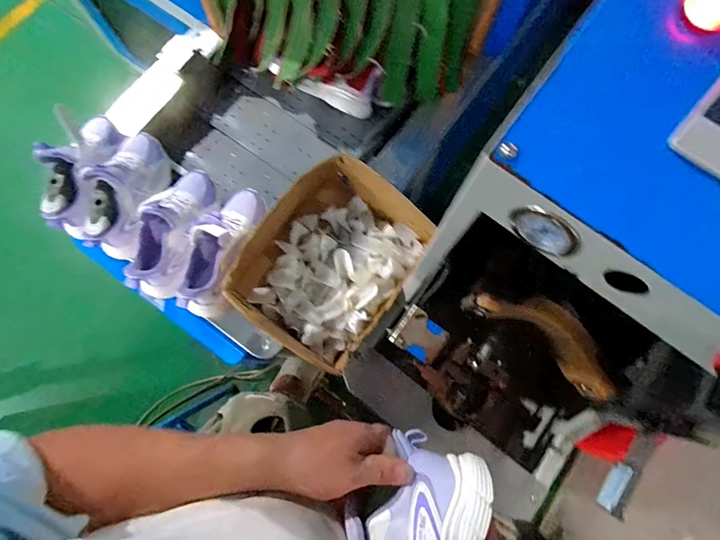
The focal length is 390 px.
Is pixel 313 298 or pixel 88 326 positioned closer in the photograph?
pixel 313 298

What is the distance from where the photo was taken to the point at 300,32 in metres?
0.742

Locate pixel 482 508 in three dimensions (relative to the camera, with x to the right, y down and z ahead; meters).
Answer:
(0.115, 0.224, 0.365)

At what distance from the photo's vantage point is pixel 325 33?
0.732m

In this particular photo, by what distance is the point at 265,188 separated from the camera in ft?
2.740

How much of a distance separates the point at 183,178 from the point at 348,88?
1.192ft

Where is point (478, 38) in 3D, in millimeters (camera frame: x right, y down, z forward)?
(224, -438, 736)

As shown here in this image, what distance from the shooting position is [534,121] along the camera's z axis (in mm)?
266

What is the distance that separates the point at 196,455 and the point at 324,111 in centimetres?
70.5

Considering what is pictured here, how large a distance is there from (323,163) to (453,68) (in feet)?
1.140

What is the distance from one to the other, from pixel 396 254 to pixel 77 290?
4.995 feet

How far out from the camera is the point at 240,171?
2.816 feet

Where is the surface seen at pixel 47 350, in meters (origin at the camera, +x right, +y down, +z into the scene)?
(-1.227, 0.315, 1.528)

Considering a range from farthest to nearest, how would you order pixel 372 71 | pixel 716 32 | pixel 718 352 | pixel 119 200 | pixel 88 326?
1. pixel 88 326
2. pixel 372 71
3. pixel 119 200
4. pixel 718 352
5. pixel 716 32

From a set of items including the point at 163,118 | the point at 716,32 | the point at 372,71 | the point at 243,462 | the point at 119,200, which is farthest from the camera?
the point at 163,118

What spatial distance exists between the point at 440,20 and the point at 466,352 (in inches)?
24.01

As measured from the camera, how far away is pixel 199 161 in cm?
85.8

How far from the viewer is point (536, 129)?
0.876 ft

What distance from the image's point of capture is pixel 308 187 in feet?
2.176

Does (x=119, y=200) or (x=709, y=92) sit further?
(x=119, y=200)

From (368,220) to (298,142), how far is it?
0.894 feet

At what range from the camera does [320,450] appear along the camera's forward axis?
378mm

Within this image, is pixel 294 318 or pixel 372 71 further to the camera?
pixel 372 71
